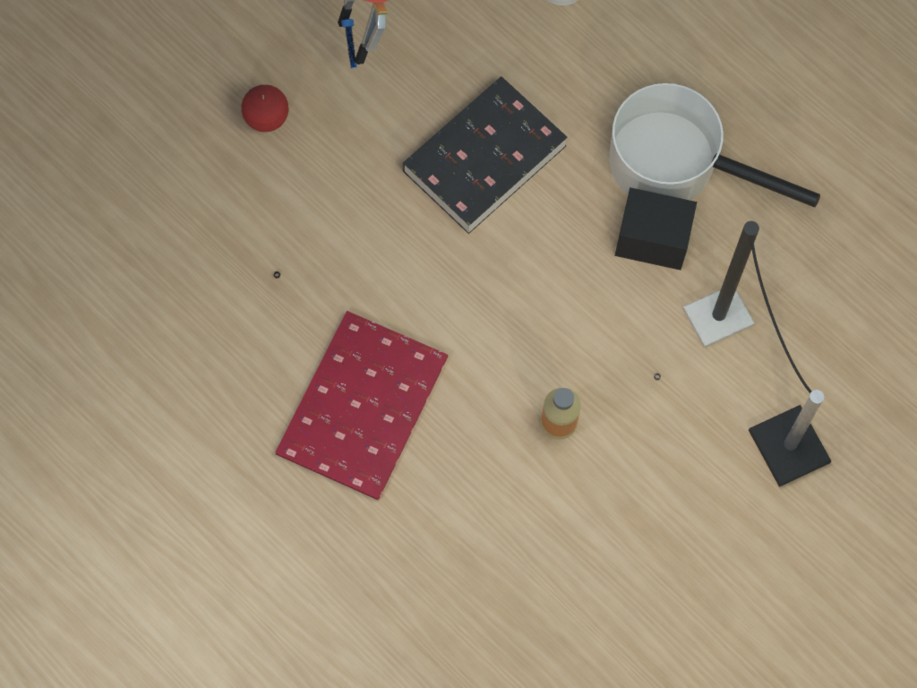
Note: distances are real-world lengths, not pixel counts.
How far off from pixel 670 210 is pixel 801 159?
0.269 metres

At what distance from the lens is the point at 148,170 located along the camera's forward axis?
10.987ft

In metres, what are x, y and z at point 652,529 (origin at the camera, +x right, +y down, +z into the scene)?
(0.287, 0.275, 3.167)

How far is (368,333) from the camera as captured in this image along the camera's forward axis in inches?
128.05

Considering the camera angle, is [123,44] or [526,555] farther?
[123,44]

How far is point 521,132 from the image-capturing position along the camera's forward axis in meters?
3.344

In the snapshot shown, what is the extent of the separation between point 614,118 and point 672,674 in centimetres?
84.8

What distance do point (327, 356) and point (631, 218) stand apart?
507 mm

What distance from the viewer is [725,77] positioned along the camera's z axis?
3.419 m

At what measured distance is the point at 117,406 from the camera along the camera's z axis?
3.219 m

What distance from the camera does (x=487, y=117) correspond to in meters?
3.352

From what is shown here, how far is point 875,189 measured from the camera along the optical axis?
3.358 meters

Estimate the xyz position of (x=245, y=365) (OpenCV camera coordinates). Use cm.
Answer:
(-32.2, 3.3, 324.3)

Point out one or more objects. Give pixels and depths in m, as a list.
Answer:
- book (484,154): 3.330 m
- bottle (561,413): 3.122 m

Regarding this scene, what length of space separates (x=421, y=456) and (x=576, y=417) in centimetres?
24.4

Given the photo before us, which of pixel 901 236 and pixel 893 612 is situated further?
pixel 901 236

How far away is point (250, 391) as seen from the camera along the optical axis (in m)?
3.230
